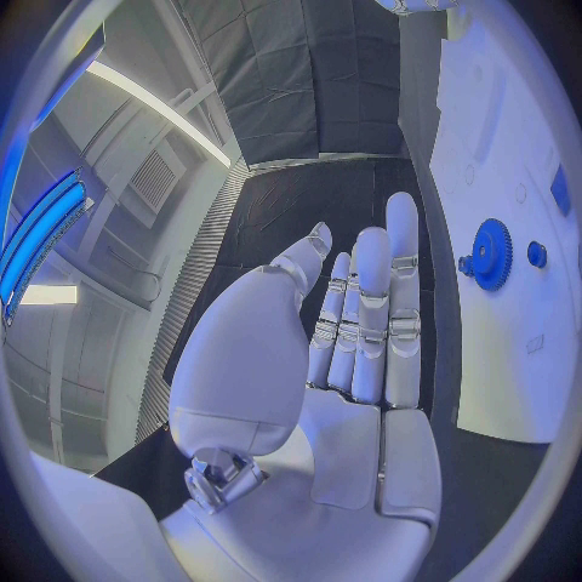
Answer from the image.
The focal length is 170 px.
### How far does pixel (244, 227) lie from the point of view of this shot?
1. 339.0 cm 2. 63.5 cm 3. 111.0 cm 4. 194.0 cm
3.

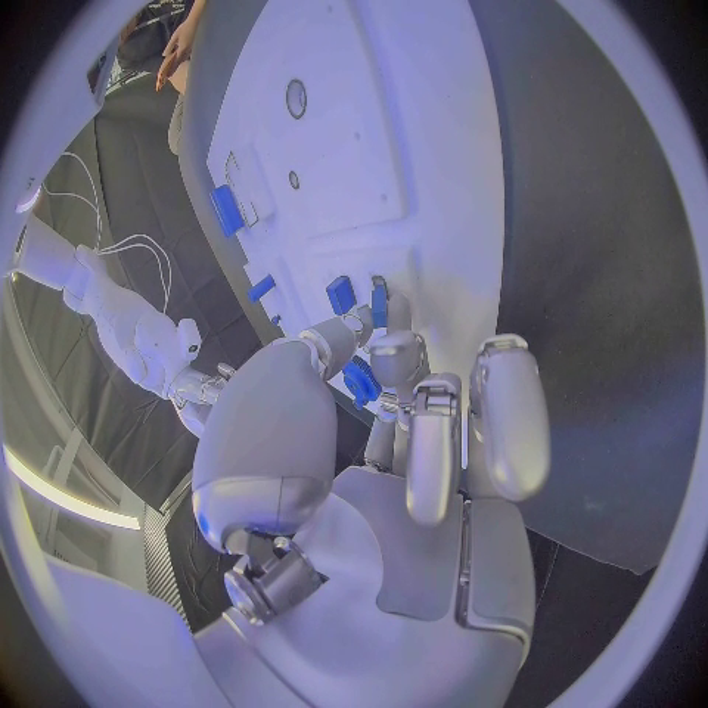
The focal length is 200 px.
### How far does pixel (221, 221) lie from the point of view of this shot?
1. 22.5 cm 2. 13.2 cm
1.

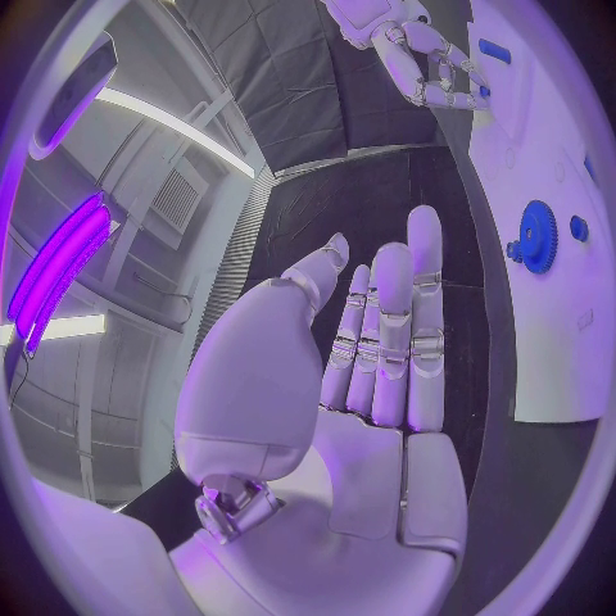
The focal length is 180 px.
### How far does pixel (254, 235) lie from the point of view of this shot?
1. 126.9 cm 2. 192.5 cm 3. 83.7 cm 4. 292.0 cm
1.

